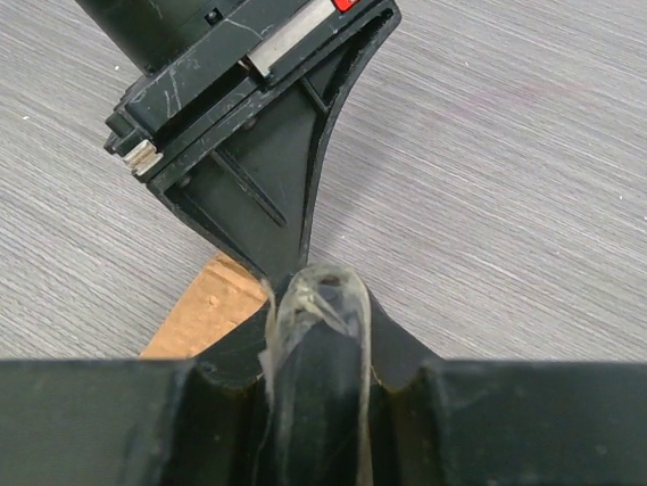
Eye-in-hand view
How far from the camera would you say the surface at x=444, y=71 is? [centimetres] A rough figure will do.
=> about 35 cm
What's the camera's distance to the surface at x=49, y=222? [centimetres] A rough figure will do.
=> about 28 cm
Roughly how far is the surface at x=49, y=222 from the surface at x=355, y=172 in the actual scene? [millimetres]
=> about 200 mm
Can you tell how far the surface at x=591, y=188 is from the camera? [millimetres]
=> about 308 mm
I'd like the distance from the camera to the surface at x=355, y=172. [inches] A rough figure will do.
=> about 12 in
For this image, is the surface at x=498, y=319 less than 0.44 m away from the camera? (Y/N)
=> Y
